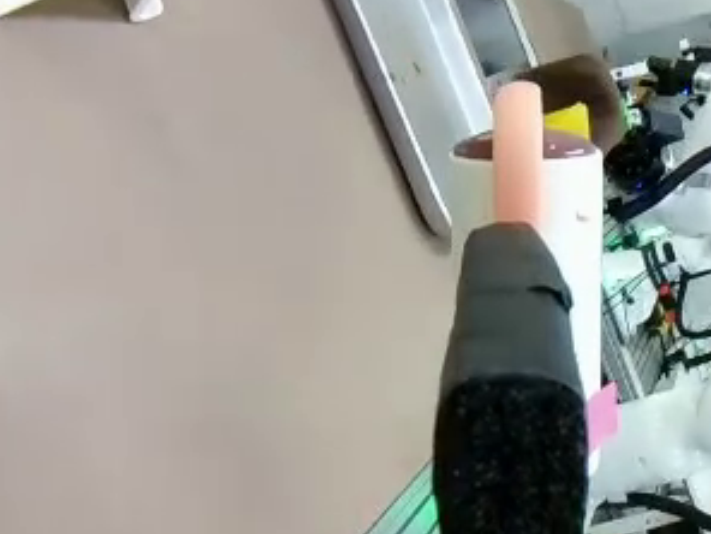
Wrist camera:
Depth comparison of the surface at (x=30, y=273) and the surface at (x=248, y=523): the farther is the surface at (x=248, y=523).
Measured point to point, the surface at (x=18, y=463) and the surface at (x=42, y=277) are 9.1 centimeters apart.
Of the surface at (x=80, y=236) and the surface at (x=18, y=463), the more distant from the viewpoint is the surface at (x=80, y=236).
The surface at (x=150, y=239) lies at roughly 47.6 centimeters from the camera.
With the surface at (x=42, y=277) set to zero depth, the surface at (x=397, y=164) sits at 41.3 centimeters.
The estimated distance from the surface at (x=80, y=236) to the surface at (x=248, y=523) is 17.7 centimeters.
